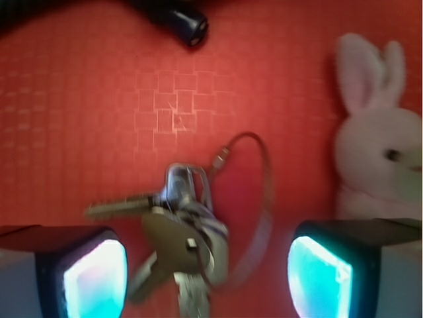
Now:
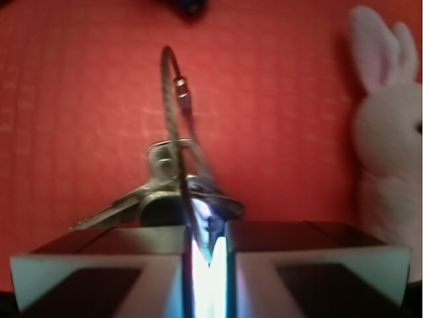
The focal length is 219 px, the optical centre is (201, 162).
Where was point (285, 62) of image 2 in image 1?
[277, 84]
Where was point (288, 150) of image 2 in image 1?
[277, 163]
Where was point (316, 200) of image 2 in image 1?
[300, 205]
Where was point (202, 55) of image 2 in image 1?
[203, 81]
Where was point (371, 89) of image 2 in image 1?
[353, 111]
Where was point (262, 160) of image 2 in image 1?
[254, 172]
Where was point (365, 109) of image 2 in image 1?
[345, 131]
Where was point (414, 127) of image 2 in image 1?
[384, 154]
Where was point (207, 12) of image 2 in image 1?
[207, 39]
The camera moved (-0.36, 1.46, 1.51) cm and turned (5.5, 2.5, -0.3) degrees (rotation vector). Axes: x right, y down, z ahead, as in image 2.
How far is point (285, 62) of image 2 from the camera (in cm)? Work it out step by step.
Match in image 1: (277, 84)
Lens distortion: small
Corrected for the turn = (277, 84) rotated by (-5.5, -2.5, 0.3) degrees = (265, 108)
Shift in y = 108 - 62 = 46 px
Pixels from centre = 108 - 162 = -54 px
Depth = (focal length * move down - pixels from centre * move ahead) / shift = (219 * 1.46 - (-54) * 1.51) / 46 = (319.74 - (-81.54)) / 46 = 401.28 / 46 = 8.7 cm
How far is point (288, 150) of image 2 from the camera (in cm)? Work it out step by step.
Match in image 1: (277, 163)
Lens distortion: small
Corrected for the turn = (277, 163) rotated by (-5.5, -2.5, 0.3) degrees = (267, 184)
Shift in y = 184 - 150 = 34 px
Pixels from centre = 184 - 162 = 22 px
Depth = (focal length * move down - pixels from centre * move ahead) / shift = (219 * 1.46 - 22 * 1.51) / 34 = (319.74 - 33.22) / 34 = 286.52 / 34 = 8.4 cm
